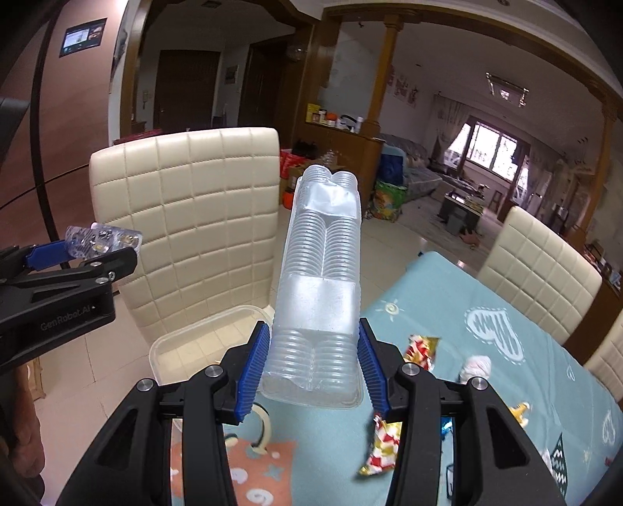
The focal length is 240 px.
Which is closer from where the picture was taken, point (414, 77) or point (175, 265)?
point (175, 265)

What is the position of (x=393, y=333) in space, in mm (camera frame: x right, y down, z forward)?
(118, 99, 321)

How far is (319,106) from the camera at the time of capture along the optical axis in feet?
7.186

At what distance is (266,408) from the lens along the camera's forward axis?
212 millimetres

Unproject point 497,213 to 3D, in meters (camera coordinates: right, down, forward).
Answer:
(4.440, -1.223, 4.364)

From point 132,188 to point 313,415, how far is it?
1.404 ft

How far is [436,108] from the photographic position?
13.967ft

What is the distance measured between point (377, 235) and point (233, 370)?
231.5cm

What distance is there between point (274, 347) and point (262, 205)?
0.442 metres

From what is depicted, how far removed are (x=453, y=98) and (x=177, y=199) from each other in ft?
20.305

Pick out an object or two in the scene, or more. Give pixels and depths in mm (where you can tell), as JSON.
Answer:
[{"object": "tall ribbed clear plastic container", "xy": [321, 280]}, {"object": "blue tablecloth", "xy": [447, 303], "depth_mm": 394}, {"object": "cream chair", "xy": [187, 218], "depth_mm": 412}]

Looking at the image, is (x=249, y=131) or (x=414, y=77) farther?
(x=414, y=77)

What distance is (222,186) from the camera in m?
0.433

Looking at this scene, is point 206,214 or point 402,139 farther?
point 402,139

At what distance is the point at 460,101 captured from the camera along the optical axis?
3788mm

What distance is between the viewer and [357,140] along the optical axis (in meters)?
1.970

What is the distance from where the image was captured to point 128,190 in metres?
0.302

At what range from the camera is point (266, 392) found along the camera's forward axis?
0.347ft
